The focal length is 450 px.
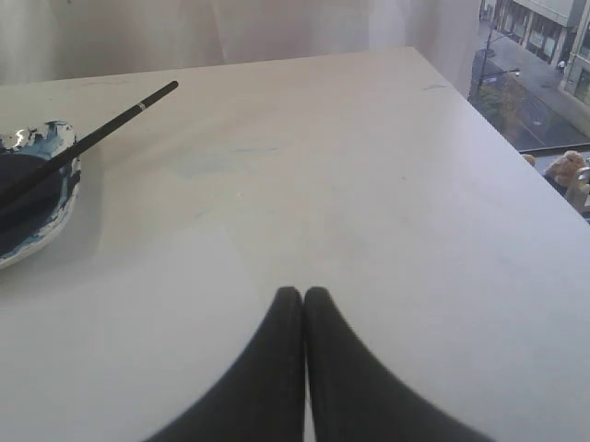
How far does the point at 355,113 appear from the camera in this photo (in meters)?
0.540

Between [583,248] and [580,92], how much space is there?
7.364ft

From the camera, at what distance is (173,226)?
387 millimetres

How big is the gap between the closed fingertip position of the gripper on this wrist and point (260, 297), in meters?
0.201

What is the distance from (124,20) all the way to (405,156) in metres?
0.518

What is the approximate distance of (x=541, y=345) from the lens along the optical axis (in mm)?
274

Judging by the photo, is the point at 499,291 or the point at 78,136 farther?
the point at 78,136

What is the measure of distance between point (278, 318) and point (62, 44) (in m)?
0.770

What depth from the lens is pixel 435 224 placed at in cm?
36.9

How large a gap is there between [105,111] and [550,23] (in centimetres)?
238.2

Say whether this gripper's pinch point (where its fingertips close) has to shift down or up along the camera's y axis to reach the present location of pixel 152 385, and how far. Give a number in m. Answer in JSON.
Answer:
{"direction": "down", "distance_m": 0.074}

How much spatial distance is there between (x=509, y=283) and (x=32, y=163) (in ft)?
1.492

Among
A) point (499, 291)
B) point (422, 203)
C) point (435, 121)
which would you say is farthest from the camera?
point (435, 121)

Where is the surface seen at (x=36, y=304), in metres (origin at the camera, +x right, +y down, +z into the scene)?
(-0.182, 0.073, 0.324)

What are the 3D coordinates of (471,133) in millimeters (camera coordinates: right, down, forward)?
(188, -72, 486)

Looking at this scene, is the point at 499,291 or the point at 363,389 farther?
the point at 499,291

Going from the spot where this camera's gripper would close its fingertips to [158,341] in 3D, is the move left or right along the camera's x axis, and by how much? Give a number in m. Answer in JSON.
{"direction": "left", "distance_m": 0.089}

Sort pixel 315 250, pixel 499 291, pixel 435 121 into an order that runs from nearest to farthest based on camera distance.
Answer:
pixel 499 291, pixel 315 250, pixel 435 121

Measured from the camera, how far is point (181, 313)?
1.014ft

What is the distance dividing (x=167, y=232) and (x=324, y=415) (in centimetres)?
33.4

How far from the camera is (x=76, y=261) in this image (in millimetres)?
358

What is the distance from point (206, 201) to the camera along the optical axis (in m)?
0.413

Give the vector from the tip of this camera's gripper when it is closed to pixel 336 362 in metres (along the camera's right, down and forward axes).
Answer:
(0.006, -0.005, -0.039)

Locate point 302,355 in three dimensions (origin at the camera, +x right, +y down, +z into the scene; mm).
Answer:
(2, 34, 99)

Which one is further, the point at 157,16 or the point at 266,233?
the point at 157,16

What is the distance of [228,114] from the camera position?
1.830 feet

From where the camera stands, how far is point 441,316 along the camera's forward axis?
29.6 cm
